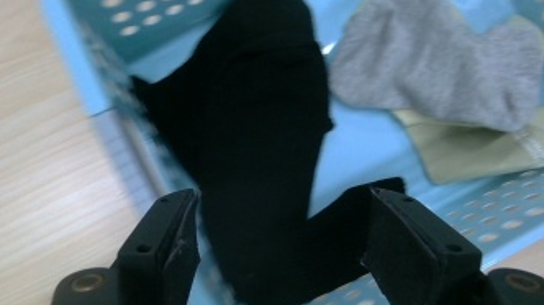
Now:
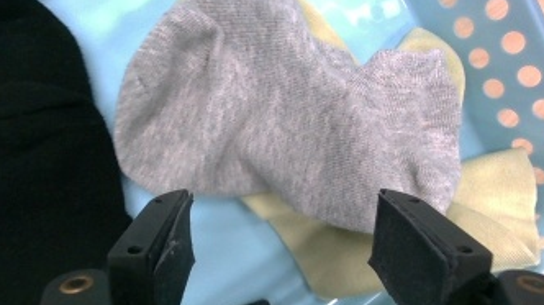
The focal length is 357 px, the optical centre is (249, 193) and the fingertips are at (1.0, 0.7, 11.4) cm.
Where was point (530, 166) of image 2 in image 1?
out of view
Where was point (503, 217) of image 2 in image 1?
out of view
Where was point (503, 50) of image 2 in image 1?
out of view
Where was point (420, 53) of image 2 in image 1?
[520, 27]
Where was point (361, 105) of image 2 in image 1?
[480, 54]
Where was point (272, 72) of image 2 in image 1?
[426, 35]
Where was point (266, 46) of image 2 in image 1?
[423, 20]
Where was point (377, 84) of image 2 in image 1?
[491, 44]
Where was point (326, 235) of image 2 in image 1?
[443, 141]
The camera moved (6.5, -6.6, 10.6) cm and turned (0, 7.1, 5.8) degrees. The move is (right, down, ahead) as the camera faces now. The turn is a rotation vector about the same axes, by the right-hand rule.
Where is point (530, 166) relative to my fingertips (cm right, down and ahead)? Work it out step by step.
Same point in image 1: out of view, so can't triangulate
Depth ≈ 15.3 cm
Right of the camera ≈ 12.2 cm
Down from the camera ≈ -1.2 cm
From the fingertips = (right, down, depth) - fingertips = (12.2, -1.2, 15.3) - (1.0, 0.7, 11.4) = (11.2, -1.9, 3.9) cm
Between the fingers? no
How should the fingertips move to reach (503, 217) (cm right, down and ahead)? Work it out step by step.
Same point in image 1: out of view, so can't triangulate
Depth ≈ 14.4 cm
Right of the camera ≈ 10.4 cm
Down from the camera ≈ 1.0 cm
From the fingertips = (right, down, depth) - fingertips = (10.4, 1.0, 14.4) - (1.0, 0.7, 11.4) = (9.4, 0.3, 3.0) cm
Between the fingers? no
